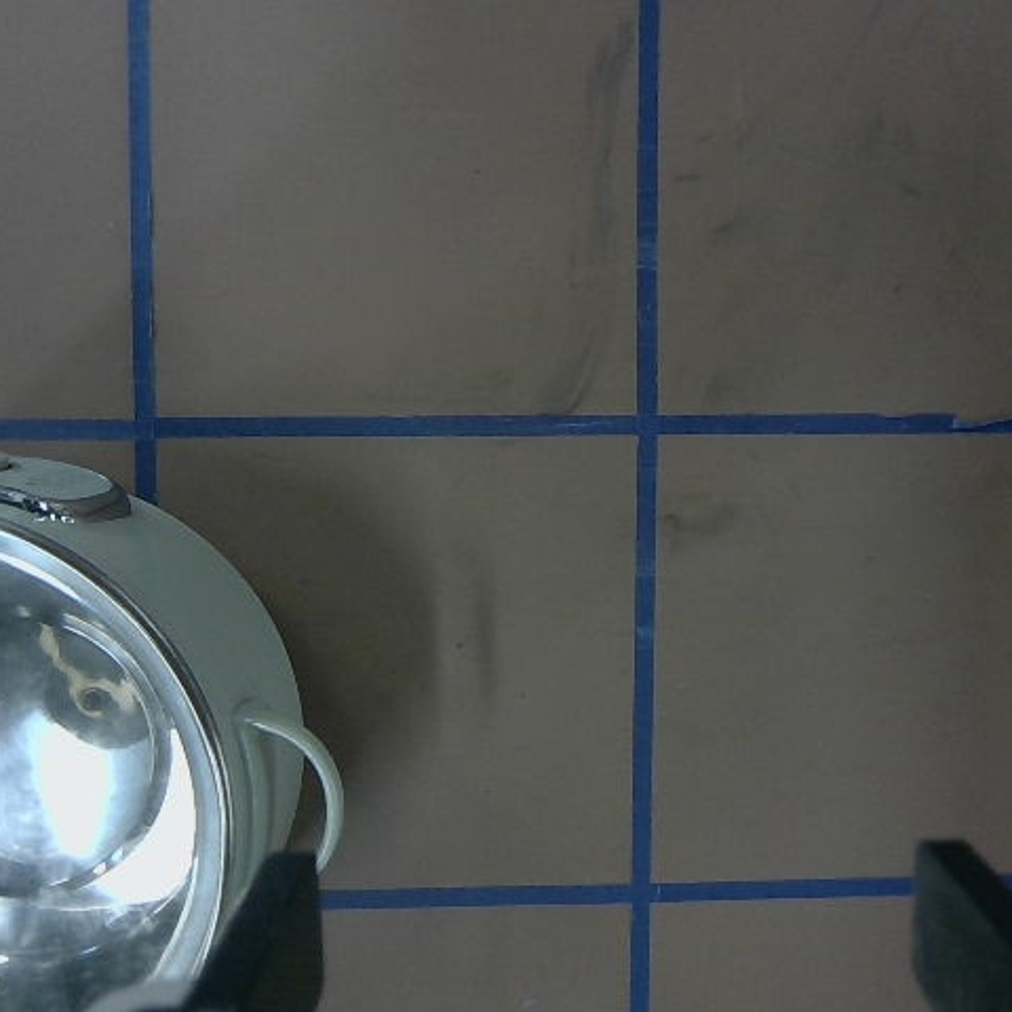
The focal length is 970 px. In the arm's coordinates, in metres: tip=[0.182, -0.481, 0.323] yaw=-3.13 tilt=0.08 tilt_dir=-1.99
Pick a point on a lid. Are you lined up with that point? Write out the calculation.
Lid: at (41, 833)
Going straight down, the gripper lands at: (541, 611)
Gap right in the picture ≈ -0.224 m
Gap up in the picture ≈ -0.088 m
Picture right, in the arm's axes = (cos(yaw), sin(yaw)) = (cos(-3.13), sin(-3.13)) = (-1.000, -0.012)
Picture up, in the arm's axes = (-sin(yaw), cos(yaw)) = (0.012, -1.000)
Move = gap right × picture right + gap up × picture up = -0.224 × (-1.000, -0.012) + (-0.088) × (0.012, -1.000) = (0.223, 0.091) m
Target = tip + move = (0.182, -0.481) + (0.223, 0.091) = (0.405, -0.390) m
Distance to move = √(0.223² + 0.091²) = 0.241 m
Lined up (within 0.02 m)? 0.241 ≥ 0.02, so no
